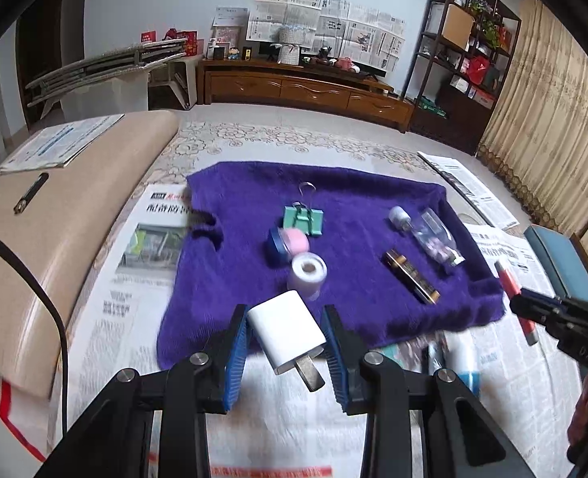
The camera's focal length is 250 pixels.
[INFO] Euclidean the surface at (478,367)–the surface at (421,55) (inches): 103.4
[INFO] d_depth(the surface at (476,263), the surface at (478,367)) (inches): 2.8
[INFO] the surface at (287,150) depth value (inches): 16.1
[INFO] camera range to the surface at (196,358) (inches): 2.9
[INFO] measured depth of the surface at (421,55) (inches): 65.6
